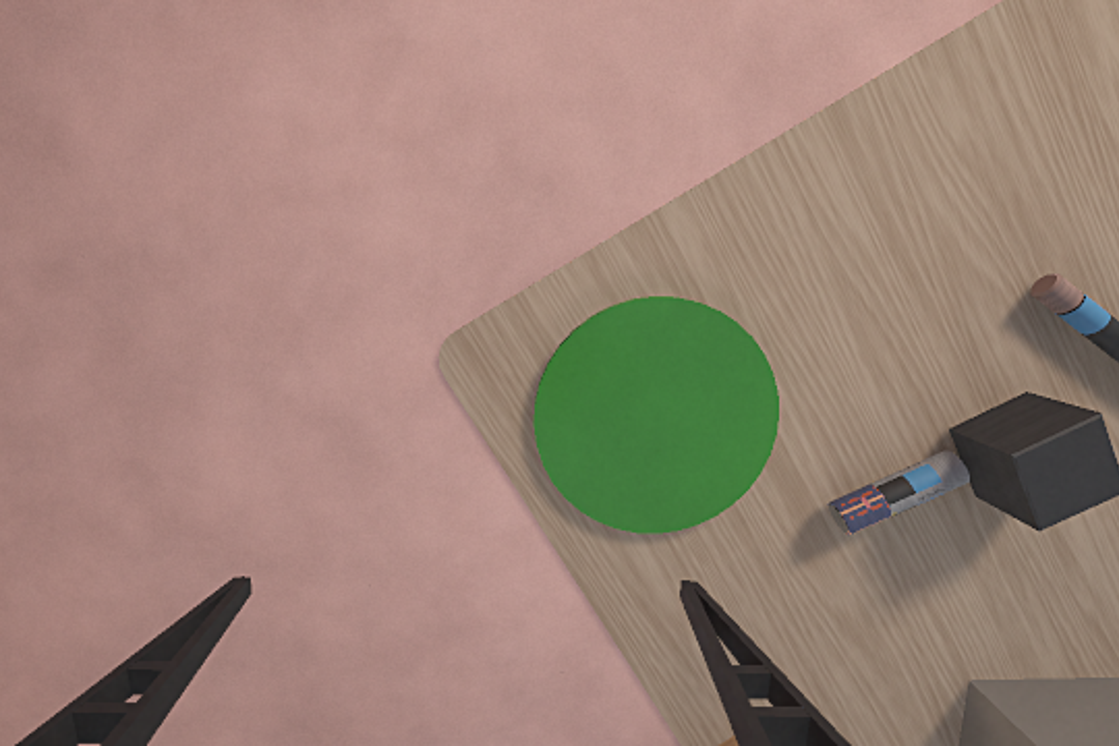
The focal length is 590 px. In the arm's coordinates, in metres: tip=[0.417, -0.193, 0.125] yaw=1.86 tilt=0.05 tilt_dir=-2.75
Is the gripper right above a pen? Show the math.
Pen: pixel (1115, 340)
Where the gripper would land: (490, 448)
Gap right in the picture ≈ 0.234 m
Gap up in the picture ≈ 0.048 m
Picture right, in the arm's axes = (cos(yaw), sin(yaw)) = (cos(1.86), sin(1.86)) = (-0.285, 0.958)
Picture up, in the arm's axes = (-sin(yaw), cos(yaw)) = (-0.958, -0.285)
Move = gap right * picture right + gap up * picture up = 0.234 * (-0.285, 0.958) + 0.048 * (-0.958, -0.285) = (-0.113, 0.210) m
Goal = tip + move = (0.417, -0.193) + (-0.113, 0.210) = (0.304, 0.017) m
Length of the move = sqrt((-0.113)^2 + 0.210^2) = 0.238 m
Lined up (within 0.02 m)? 0.238 >= 0.02, so no
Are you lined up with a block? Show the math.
Block: pixel (1039, 458)
Where the gripper would land: (490, 448)
Gap right in the picture ≈ 0.194 m
Gap up in the picture ≈ 0.009 m
Picture right, in the arm's axes = (cos(yaw), sin(yaw)) = (cos(1.86), sin(1.86)) = (-0.285, 0.958)
Picture up, in the arm's axes = (-sin(yaw), cos(yaw)) = (-0.958, -0.285)
Move = gap right * picture right + gap up * picture up = 0.194 * (-0.285, 0.958) + 0.009 * (-0.958, -0.285) = (-0.064, 0.183) m
Goal = tip + move = (0.417, -0.193) + (-0.064, 0.183) = (0.353, -0.010) m
Length of the move = sqrt((-0.064)^2 + 0.183^2) = 0.194 m
Lined up (within 0.02 m)? 0.194 >= 0.02, so no
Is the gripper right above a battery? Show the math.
Battery: pixel (898, 492)
Where the gripper would land: (490, 448)
Gap right in the picture ≈ 0.159 m
Gap up in the picture ≈ -0.012 m
Picture right, in the arm's axes = (cos(yaw), sin(yaw)) = (cos(1.86), sin(1.86)) = (-0.285, 0.958)
Picture up, in the arm's axes = (-sin(yaw), cos(yaw)) = (-0.958, -0.285)
Move = gap right * picture right + gap up * picture up = 0.159 * (-0.285, 0.958) + (-0.012) * (-0.958, -0.285) = (-0.034, 0.156) m
Goal = tip + move = (0.417, -0.193) + (-0.034, 0.156) = (0.383, -0.037) m
Length of the move = sqrt((-0.034)^2 + 0.156^2) = 0.160 m
Lined up (within 0.02 m)? 0.160 >= 0.02, so no
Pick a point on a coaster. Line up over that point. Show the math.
Coaster: pixel (655, 415)
Where the gripper would land: (490, 448)
Gap right in the picture ≈ 0.065 m
Gap up in the picture ≈ 0.016 m
Picture right, in the arm's axes = (cos(yaw), sin(yaw)) = (cos(1.86), sin(1.86)) = (-0.285, 0.958)
Picture up, in the arm's axes = (-sin(yaw), cos(yaw)) = (-0.958, -0.285)
Move = gap right * picture right + gap up * picture up = 0.065 * (-0.285, 0.958) + 0.016 * (-0.958, -0.285) = (-0.034, 0.058) m
Goal = tip + move = (0.417, -0.193) + (-0.034, 0.058) = (0.383, -0.135) m
Length of the move = sqrt((-0.034)^2 + 0.058^2) = 0.067 m
Already lined up (within 0.02 m)? 0.067 >= 0.02, so no
